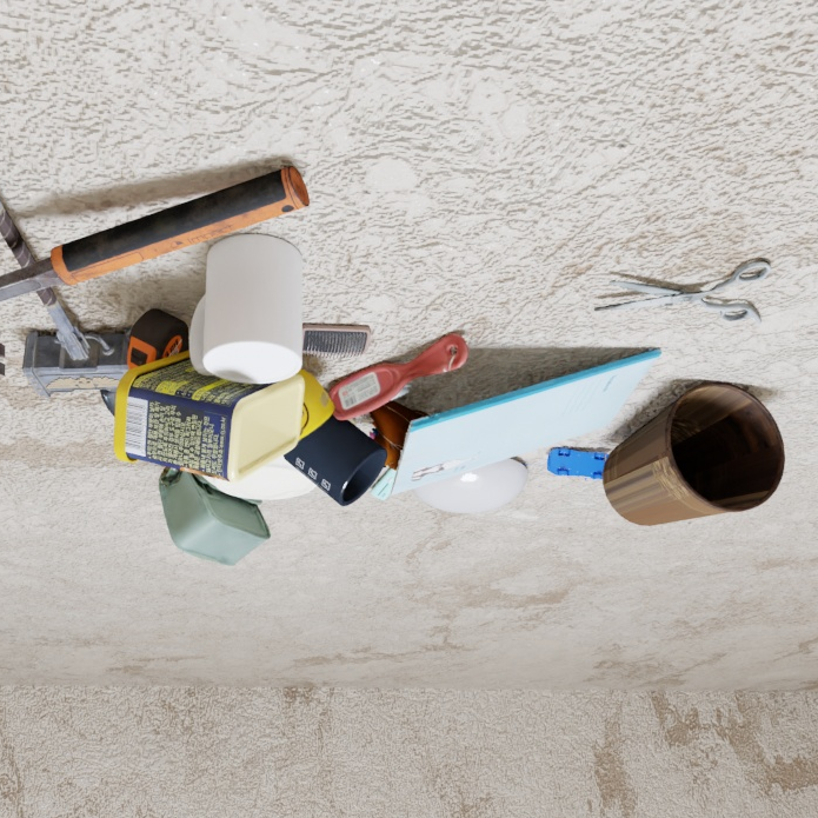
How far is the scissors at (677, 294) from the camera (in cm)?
91.1
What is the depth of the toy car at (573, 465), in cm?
127.2
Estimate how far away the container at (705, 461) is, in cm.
114.1
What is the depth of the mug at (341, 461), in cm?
109.0
